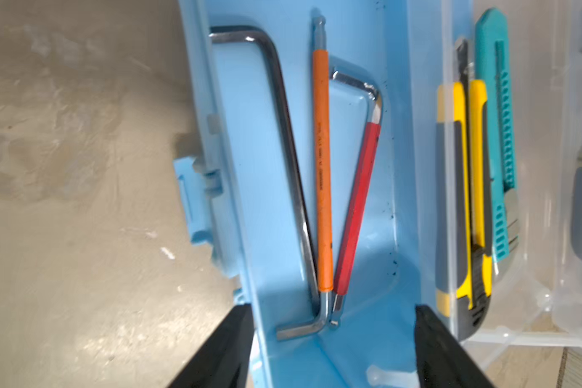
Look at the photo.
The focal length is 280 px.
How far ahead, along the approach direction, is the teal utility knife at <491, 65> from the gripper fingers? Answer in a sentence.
The axial distance from the jaws to the teal utility knife at <491, 65> is 0.103 metres.
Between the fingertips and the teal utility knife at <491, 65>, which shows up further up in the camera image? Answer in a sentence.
In the camera image, the teal utility knife at <491, 65> appears further up.
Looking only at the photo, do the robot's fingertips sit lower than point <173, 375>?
No.
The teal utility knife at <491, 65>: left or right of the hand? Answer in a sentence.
The teal utility knife at <491, 65> lies to the gripper's right.
